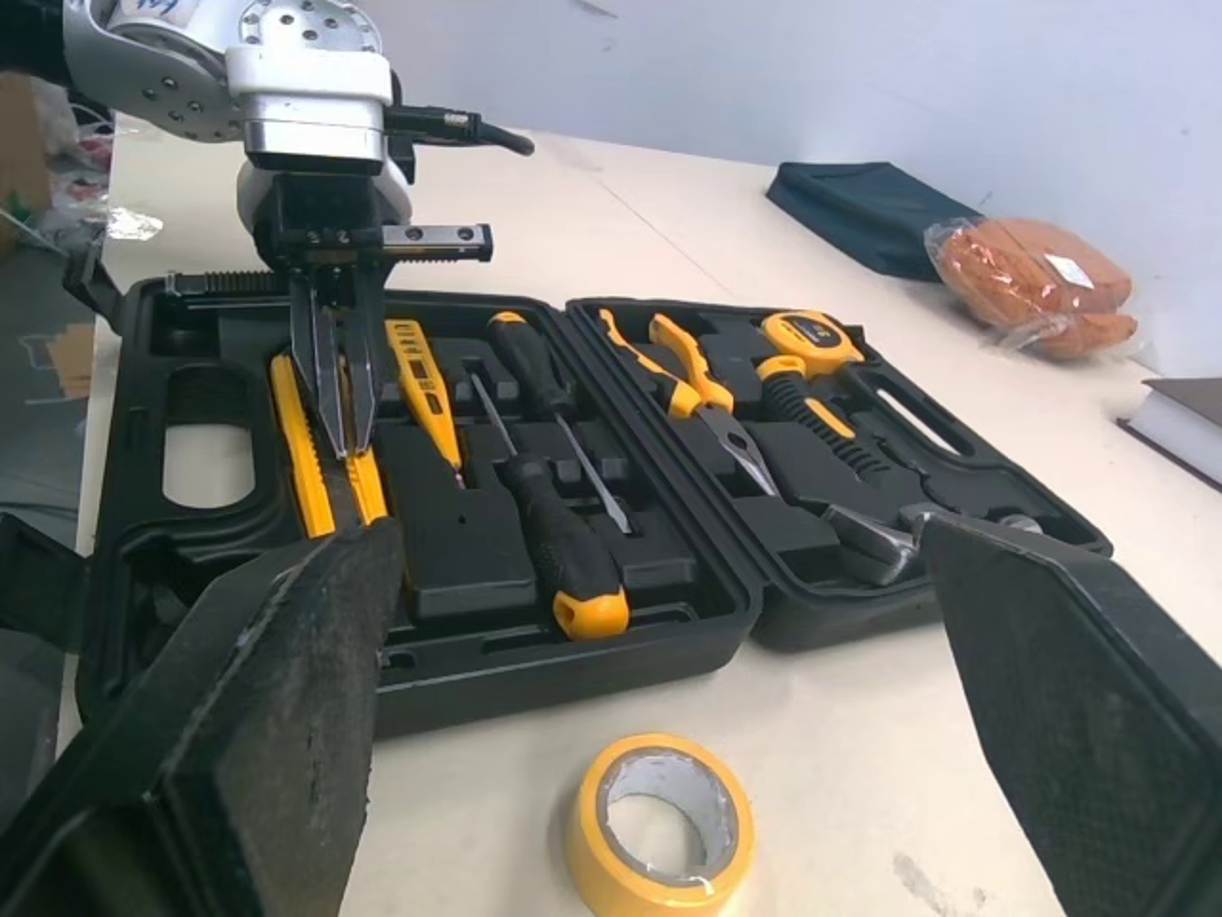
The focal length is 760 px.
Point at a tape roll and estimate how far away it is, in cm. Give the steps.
Location: (669, 768)
Endpoints: (569, 825), (753, 825)
Size in the image = 753 - 569 = 184 px
True size ≈ 5.0 cm
Distance from the camera = focal length * true size / size in the image = 760 * 5.0 / 184 = 20.7 cm
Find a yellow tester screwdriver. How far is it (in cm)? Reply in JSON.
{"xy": [422, 383], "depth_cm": 32.4}
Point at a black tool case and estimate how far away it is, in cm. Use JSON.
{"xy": [718, 558], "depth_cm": 26.7}
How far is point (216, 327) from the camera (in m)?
0.329
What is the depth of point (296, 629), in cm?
6.6
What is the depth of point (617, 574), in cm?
25.5
